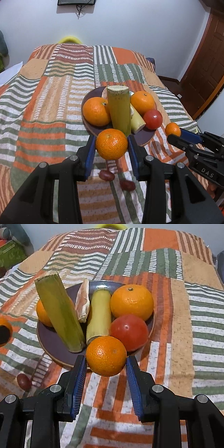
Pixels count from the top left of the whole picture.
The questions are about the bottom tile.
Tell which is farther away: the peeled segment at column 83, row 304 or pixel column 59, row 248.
pixel column 59, row 248
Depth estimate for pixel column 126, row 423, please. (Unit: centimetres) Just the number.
16
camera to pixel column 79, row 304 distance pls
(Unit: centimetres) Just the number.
22
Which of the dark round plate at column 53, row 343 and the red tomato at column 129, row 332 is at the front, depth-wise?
red tomato
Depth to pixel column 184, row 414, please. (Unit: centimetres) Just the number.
7
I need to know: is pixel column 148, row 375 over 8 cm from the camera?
Yes
